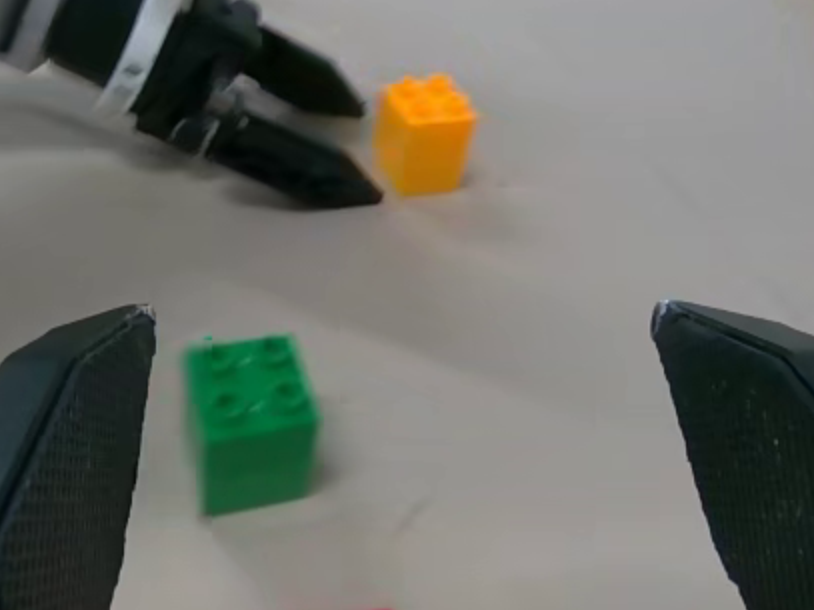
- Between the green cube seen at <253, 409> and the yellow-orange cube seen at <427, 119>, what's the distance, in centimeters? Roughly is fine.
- Straight line: 16 centimeters.
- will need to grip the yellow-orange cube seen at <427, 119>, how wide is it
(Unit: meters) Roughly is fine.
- roughly 0.04 meters
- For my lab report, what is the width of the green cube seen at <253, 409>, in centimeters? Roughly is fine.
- It measures about 3 centimeters.
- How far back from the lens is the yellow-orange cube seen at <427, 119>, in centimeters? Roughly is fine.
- The depth is 32 centimeters.
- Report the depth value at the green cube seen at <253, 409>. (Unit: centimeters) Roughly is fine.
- The depth is 21 centimeters.
